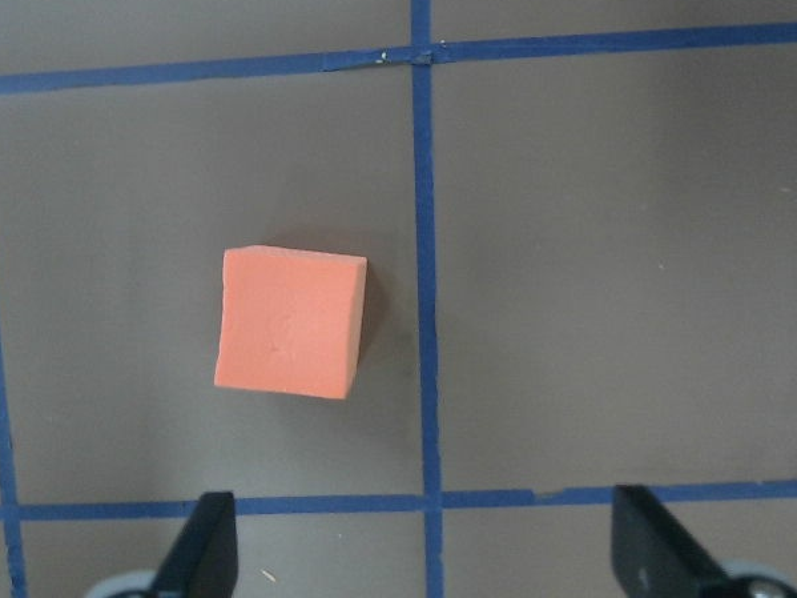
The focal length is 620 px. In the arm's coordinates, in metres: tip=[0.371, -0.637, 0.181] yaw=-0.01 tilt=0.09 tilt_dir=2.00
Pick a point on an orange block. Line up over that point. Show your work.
Orange block: at (293, 301)
Going straight down, the gripper lands at: (411, 379)
Offset right in the picture ≈ -0.050 m
Offset up in the picture ≈ 0.046 m
Picture right, in the arm's axes = (cos(yaw), sin(yaw)) = (cos(-0.01), sin(-0.01)) = (1.000, -0.010)
Picture up, in the arm's axes = (-sin(yaw), cos(yaw)) = (0.010, 1.000)
Move = offset right × picture right + offset up × picture up = -0.050 × (1.000, -0.010) + 0.046 × (0.010, 1.000) = (-0.050, 0.046) m
Target = tip + move = (0.371, -0.637) + (-0.050, 0.046) = (0.321, -0.591) m
Distance to move = √((-0.050)² + 0.046²) = 0.068 m
Lined up before the move (within 0.02 m)? 0.068 ≥ 0.02, so no
